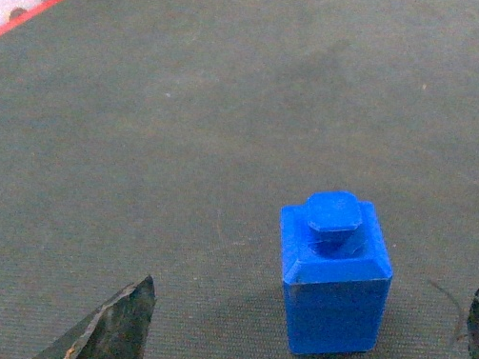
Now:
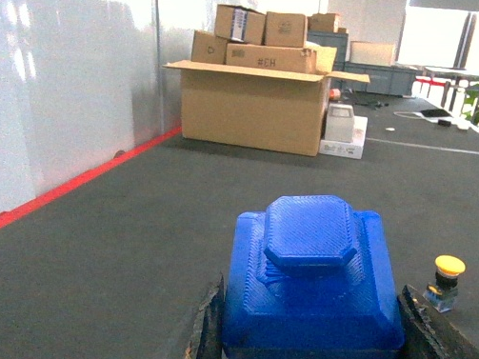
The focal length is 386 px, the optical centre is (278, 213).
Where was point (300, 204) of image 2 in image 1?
moved
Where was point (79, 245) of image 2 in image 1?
out of view
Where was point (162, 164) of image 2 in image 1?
[80, 17]
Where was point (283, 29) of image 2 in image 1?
out of view
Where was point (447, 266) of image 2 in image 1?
out of view
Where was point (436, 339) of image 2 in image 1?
on the gripper
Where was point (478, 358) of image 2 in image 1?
on the gripper
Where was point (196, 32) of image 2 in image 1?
out of view
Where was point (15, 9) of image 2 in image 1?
out of view
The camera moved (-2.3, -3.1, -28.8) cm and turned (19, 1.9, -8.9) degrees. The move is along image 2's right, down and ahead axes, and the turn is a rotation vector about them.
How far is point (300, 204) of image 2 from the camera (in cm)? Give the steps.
Same point in image 1: it moved, so can't triangulate
Depth ≈ 9.2 cm
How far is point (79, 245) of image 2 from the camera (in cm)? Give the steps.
Same point in image 1: out of view, so can't triangulate
Depth ≈ 65.6 cm
